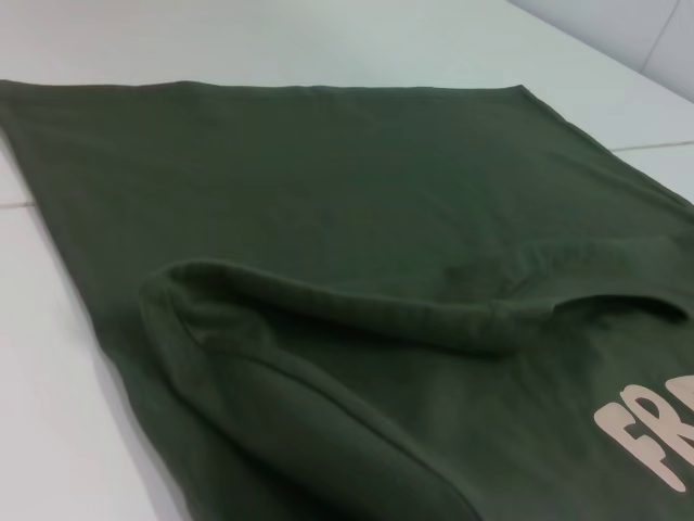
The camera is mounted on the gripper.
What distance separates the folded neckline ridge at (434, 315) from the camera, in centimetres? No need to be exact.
32 centimetres
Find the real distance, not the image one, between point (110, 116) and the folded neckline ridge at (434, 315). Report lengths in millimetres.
244 millimetres
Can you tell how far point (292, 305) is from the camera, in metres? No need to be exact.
0.30 metres
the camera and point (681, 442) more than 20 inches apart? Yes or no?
No
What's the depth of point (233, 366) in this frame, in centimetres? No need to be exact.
27 centimetres
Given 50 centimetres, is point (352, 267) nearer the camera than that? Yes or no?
Yes
